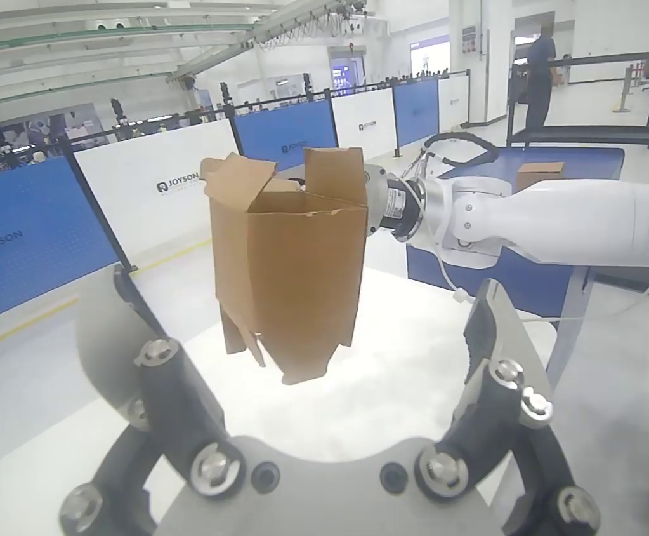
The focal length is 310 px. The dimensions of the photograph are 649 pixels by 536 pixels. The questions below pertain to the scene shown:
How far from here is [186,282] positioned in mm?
2524

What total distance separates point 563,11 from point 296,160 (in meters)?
5.792

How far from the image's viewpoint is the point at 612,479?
80.6 centimetres

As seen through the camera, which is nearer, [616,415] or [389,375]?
[389,375]

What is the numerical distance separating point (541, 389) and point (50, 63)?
6.739 meters

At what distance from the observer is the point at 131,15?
4546 mm

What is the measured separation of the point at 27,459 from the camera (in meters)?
0.459

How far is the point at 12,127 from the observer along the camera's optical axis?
12.838 ft

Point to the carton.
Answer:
(288,262)

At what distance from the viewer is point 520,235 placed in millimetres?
307

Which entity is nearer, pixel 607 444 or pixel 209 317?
pixel 607 444

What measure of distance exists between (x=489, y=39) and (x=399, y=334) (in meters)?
6.358

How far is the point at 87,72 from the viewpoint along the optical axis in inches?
182.69

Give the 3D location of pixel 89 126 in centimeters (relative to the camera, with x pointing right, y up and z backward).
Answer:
(-354.0, 212.6, -444.7)

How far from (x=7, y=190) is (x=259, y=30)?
5.343m

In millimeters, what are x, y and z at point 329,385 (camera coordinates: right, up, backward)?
(8, -191, -492)

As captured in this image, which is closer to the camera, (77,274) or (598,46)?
(77,274)

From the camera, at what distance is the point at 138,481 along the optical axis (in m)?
0.072
